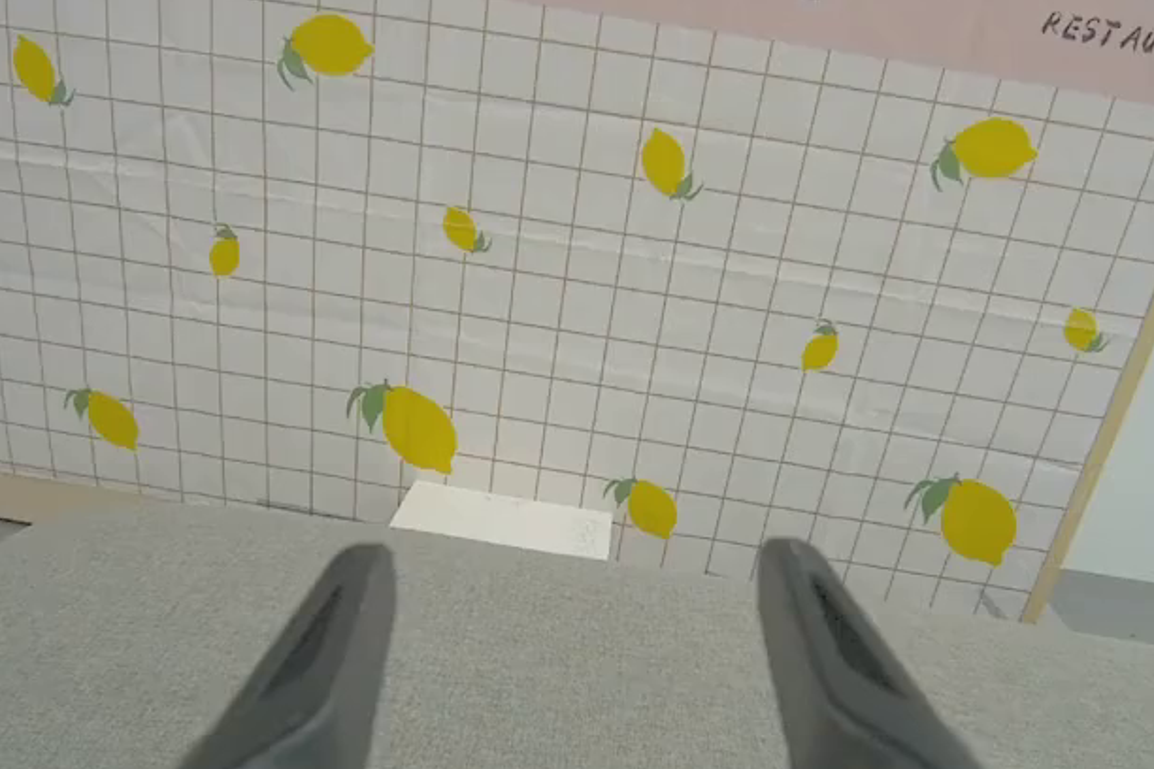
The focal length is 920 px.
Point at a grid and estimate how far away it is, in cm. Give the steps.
Location: (604, 338)
Opposite edges: (462, 484), (529, 7)
Size in pixels = √((529 - 462)² + (484 - 7)²) = 482 px
True size ≈ 46.6 cm
Distance = focal length × true size / size in pixels = 920 × 46.6 / 482 = 88.9 cm
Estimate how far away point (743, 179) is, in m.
0.842
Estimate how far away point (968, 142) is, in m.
0.809
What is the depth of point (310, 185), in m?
0.881
